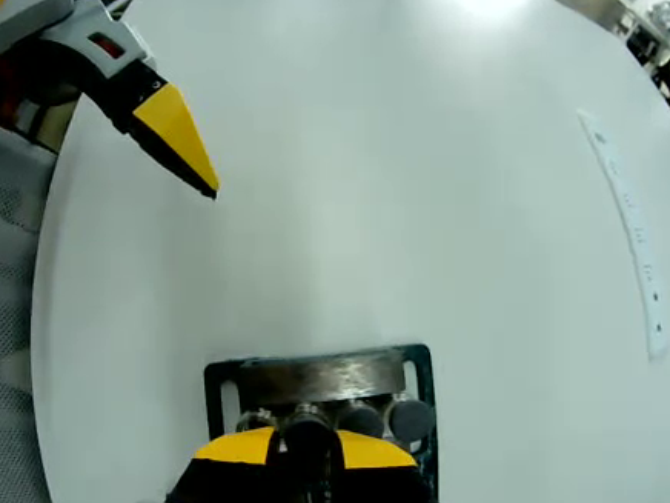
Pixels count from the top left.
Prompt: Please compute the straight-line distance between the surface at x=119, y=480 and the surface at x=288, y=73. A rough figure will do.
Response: 35 cm.

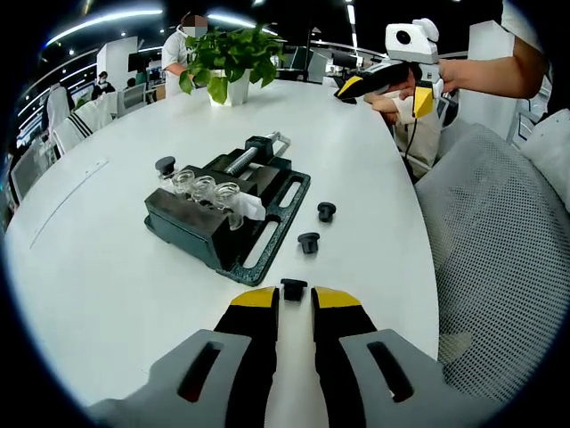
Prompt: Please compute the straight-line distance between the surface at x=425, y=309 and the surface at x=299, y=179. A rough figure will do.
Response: 20 cm.

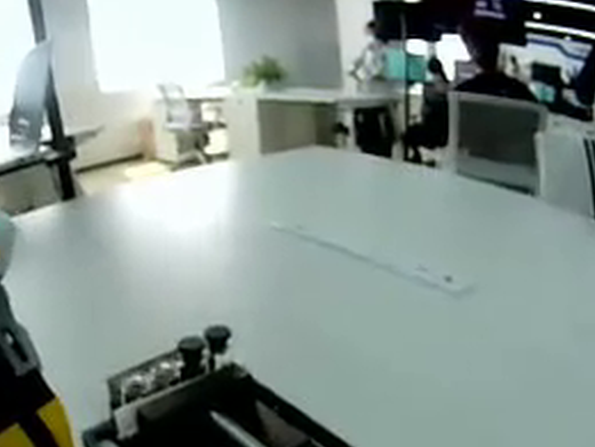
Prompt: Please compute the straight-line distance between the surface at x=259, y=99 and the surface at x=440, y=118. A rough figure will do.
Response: 148 cm.

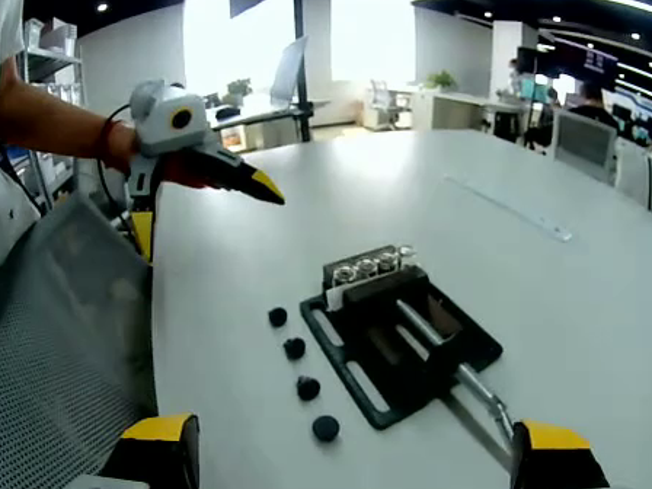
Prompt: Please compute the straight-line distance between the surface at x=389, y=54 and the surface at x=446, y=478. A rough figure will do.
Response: 522 cm.

